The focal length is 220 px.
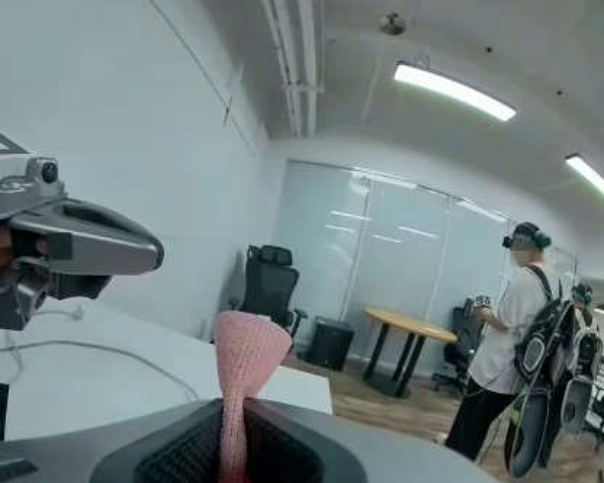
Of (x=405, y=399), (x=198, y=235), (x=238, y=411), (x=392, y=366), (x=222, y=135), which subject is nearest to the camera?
(x=238, y=411)

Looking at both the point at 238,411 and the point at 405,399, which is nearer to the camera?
the point at 238,411

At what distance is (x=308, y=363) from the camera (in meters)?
2.30

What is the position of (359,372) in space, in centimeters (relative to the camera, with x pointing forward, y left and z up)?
(239.4, -76.3, -151.8)

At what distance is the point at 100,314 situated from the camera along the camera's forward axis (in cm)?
51.6

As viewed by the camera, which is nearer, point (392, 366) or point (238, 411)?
point (238, 411)

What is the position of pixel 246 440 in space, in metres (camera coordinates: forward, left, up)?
(0.072, 0.021, -0.090)

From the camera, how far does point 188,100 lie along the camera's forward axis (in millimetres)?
1122

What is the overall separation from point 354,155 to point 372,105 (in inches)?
33.47

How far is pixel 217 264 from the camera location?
1828 mm

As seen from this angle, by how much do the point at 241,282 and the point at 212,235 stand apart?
1.11 metres

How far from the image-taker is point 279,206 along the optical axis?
9.625 ft

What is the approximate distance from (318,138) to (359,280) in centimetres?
194.4

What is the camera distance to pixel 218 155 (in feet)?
5.28

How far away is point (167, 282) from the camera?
3.653ft

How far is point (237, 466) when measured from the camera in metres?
0.06

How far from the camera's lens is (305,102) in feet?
7.90

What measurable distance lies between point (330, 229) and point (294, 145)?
1236mm

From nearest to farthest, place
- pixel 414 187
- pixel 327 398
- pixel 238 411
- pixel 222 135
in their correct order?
pixel 238 411 < pixel 327 398 < pixel 222 135 < pixel 414 187

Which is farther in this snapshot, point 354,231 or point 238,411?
point 354,231

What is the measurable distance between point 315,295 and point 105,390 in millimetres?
2672

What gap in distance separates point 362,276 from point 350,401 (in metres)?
1.51

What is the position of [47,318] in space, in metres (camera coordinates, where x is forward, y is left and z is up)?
(0.343, 0.741, -0.190)
